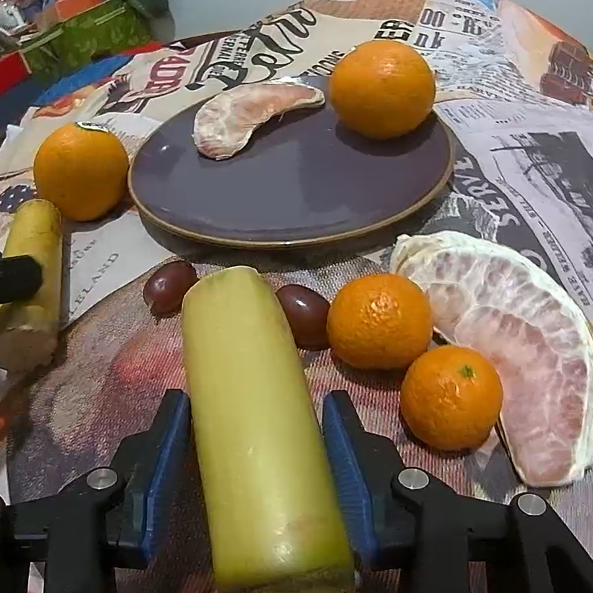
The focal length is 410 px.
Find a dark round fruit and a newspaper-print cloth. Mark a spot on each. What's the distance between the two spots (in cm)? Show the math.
Dark round fruit: at (306, 308), depth ≈ 14.8 cm
Newspaper-print cloth: at (565, 175), depth ≈ 18.8 cm
Gap across the image ≈ 19.3 cm
Depth gap = 18.8 - 14.8 = 4.0 cm
Straight-line distance = √(gap across the image² + depth gap²) = √(19.3² + 4.0²) = 19.7 cm
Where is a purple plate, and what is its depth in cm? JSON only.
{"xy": [306, 181], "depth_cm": 21.7}
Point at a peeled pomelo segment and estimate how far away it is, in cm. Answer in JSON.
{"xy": [226, 121], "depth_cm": 24.9}
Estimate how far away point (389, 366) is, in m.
0.13
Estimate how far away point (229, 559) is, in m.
0.08
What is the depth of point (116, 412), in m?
0.14
